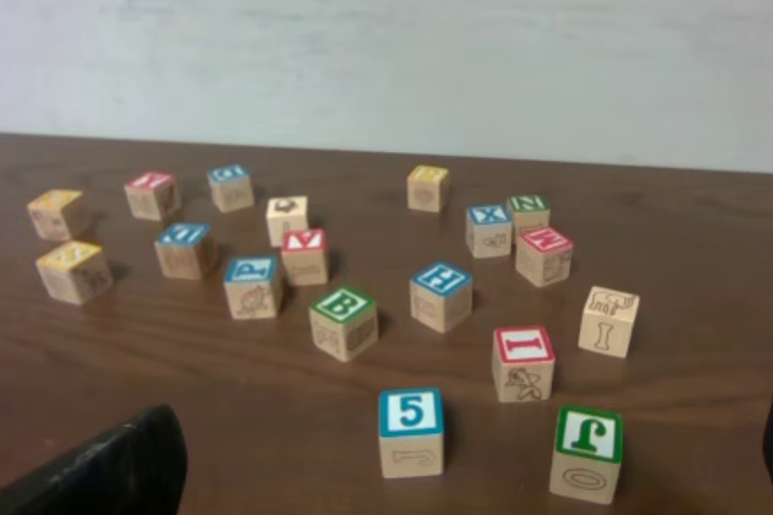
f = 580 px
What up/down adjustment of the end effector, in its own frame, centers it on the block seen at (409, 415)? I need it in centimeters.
down by 11.8

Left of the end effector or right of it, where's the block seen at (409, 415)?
left

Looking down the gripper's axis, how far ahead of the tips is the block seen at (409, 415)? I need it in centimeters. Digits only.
14.3

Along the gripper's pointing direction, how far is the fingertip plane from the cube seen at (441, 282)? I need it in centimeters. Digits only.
25.4

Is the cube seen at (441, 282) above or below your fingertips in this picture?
above

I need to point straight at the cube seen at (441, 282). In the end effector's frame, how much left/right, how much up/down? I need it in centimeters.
left by 1.4 / down by 10.6

